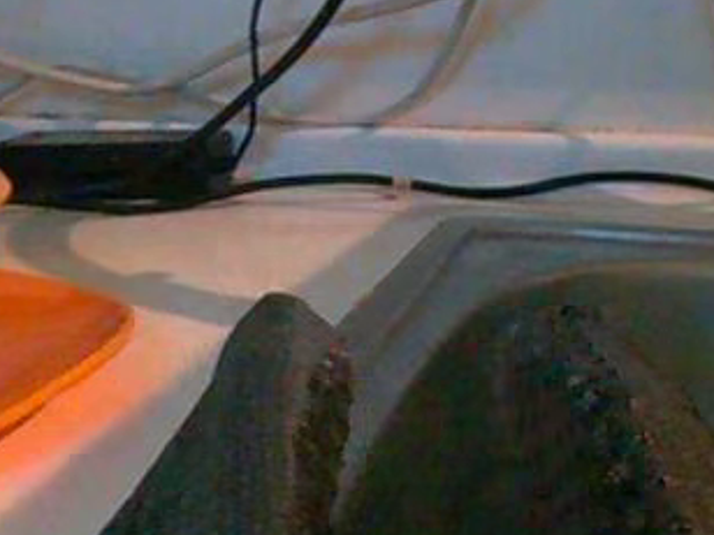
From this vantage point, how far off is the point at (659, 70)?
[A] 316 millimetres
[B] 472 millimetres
B

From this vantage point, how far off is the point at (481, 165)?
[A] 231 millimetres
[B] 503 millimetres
B

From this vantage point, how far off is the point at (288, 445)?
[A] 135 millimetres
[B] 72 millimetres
B

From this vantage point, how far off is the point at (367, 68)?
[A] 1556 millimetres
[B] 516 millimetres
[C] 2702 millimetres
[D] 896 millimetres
B

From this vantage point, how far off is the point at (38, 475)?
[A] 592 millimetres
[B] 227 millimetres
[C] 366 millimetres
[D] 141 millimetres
B

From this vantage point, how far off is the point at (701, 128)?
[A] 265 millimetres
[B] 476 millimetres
B

